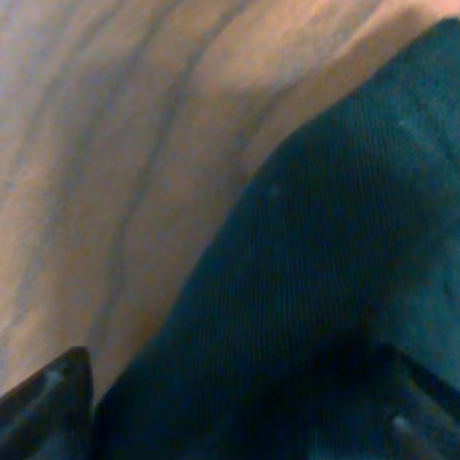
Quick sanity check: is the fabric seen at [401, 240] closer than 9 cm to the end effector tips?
yes
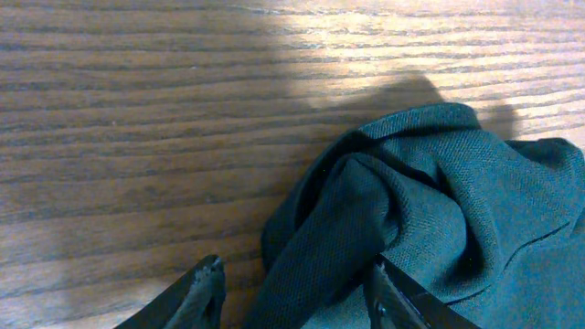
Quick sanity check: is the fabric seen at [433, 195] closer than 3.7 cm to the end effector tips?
no
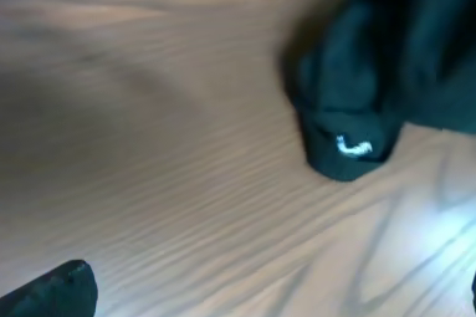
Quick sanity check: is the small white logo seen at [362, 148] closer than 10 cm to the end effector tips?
no
